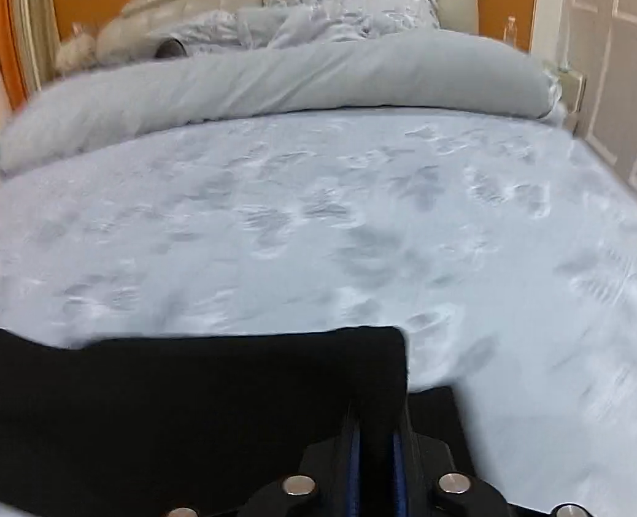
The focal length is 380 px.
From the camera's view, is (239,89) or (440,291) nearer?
(440,291)

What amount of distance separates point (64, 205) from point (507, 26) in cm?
189.7

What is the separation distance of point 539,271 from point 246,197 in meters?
0.384

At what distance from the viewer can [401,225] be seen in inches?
16.93

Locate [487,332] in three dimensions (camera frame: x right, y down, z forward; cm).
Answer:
(14.4, 6.1, 29.9)

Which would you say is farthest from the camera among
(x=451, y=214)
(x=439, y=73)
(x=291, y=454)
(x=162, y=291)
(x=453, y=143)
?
(x=439, y=73)

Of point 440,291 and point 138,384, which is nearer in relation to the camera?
point 138,384

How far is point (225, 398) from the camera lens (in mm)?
219

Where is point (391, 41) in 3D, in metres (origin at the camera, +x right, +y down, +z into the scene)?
(0.142, -0.496, 0.749)

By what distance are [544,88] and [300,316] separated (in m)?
0.722

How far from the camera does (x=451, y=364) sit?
280 mm

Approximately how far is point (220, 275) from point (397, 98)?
1.829 feet

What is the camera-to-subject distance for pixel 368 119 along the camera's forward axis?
0.729 metres

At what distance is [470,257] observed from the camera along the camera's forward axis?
1.230ft

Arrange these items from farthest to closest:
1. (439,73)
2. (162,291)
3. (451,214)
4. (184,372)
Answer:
1. (439,73)
2. (451,214)
3. (162,291)
4. (184,372)

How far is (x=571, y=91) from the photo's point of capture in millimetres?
1434

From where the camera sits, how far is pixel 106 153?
2.755 feet

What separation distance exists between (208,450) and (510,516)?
0.189 metres

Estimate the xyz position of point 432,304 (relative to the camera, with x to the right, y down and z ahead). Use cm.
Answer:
(10.3, 4.1, 33.3)

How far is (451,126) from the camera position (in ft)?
2.203

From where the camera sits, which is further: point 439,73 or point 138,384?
point 439,73

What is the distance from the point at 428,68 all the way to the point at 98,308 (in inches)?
28.14

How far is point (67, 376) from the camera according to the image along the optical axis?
0.269 metres
